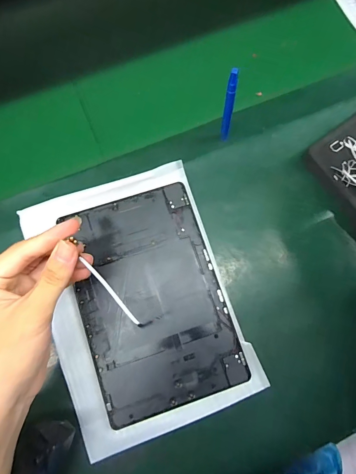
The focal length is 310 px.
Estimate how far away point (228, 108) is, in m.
0.334
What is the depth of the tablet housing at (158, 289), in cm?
34.6
